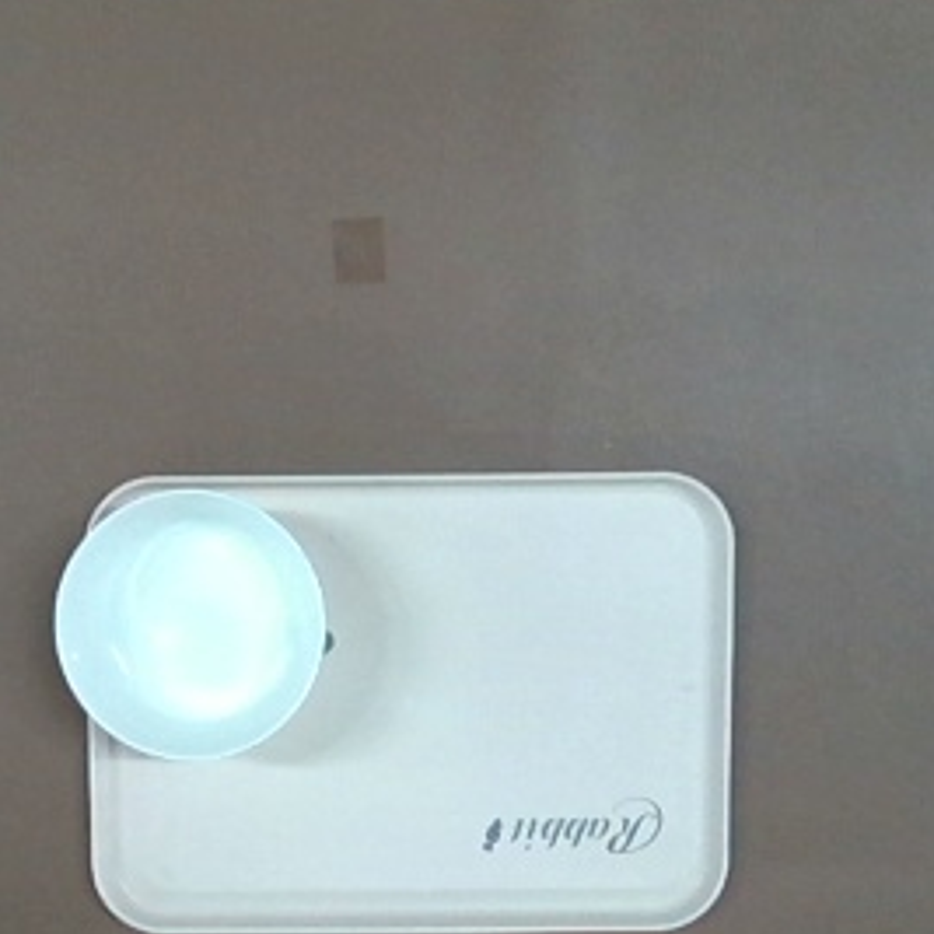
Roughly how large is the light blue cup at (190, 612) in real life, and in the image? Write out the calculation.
Physical size ≈ 12.1 cm
Edges: (190, 491), (190, 757)
Apparent size = 757 − 491 = 266 px
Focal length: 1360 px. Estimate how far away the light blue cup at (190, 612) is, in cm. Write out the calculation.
Distance from the camera = focal length × physical size / apparent size = 1360 × 12.1 / 266 = 61.9 cm
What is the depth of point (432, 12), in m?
0.63
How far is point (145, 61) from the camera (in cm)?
63.0
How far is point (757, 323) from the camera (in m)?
0.64
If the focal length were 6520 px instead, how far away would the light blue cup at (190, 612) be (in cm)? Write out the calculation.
Distance from the camera = focal length × physical size / apparent size = 6520 × 12.1 / 266 = 296.6 cm
